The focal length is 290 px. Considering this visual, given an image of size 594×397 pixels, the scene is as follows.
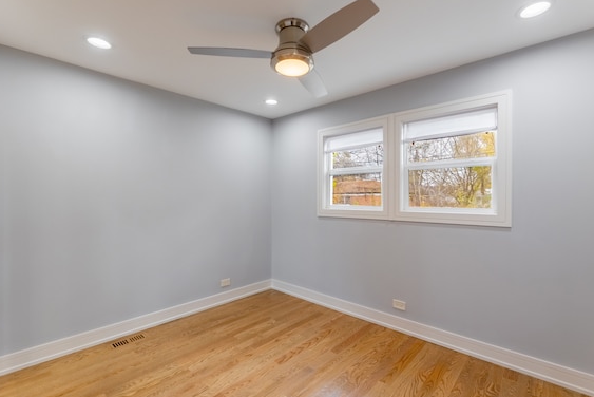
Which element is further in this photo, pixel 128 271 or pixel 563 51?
pixel 128 271

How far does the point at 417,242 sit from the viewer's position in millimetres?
2841

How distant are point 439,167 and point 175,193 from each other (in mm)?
2768

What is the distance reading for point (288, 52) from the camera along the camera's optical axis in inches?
71.4

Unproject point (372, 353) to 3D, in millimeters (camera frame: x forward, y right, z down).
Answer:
(2563, 672, 1359)

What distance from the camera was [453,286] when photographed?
2611mm

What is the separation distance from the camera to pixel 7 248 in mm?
2364

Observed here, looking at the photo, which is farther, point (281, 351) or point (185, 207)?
point (185, 207)

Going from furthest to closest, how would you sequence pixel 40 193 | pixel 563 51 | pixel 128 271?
1. pixel 128 271
2. pixel 40 193
3. pixel 563 51

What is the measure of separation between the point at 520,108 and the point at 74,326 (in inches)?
164

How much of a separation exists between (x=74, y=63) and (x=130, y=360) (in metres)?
2.59

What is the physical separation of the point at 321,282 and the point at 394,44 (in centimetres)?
271

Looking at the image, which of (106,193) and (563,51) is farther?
(106,193)

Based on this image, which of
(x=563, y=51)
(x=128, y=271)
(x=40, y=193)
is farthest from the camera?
(x=128, y=271)

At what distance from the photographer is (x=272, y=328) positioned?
3044mm

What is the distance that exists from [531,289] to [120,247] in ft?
11.8

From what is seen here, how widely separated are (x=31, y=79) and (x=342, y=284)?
3474 mm

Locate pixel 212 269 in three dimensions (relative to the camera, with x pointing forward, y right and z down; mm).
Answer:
(3651, -1026, 873)

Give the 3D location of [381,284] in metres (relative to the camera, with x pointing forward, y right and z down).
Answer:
(3.11, 0.90, 0.92)

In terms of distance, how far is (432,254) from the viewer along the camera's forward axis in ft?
8.99

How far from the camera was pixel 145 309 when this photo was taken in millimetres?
3105

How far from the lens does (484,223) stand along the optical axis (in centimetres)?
242

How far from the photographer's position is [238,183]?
155 inches
